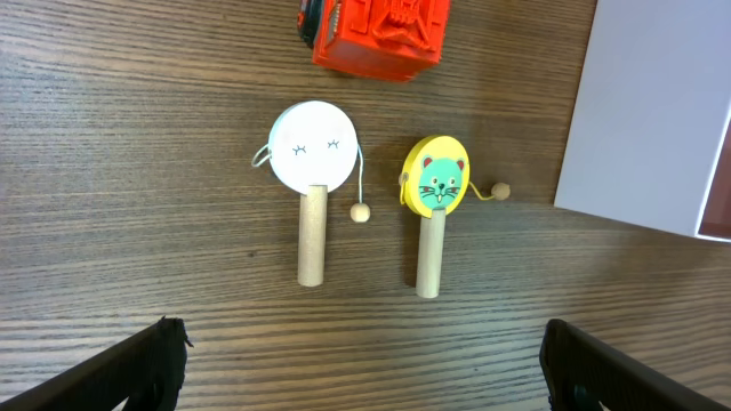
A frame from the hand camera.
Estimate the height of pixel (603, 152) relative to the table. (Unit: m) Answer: 0.031 m.
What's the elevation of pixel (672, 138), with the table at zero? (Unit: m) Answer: 0.067 m.
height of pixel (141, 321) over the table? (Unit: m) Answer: 0.000 m.
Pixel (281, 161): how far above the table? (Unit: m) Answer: 0.018 m.
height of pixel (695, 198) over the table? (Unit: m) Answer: 0.088 m.
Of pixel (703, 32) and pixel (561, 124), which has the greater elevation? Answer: Pixel (703, 32).
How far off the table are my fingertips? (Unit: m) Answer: 0.131 m.
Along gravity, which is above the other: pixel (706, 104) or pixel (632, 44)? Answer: Pixel (706, 104).
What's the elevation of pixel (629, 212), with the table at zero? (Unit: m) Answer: 0.057 m.
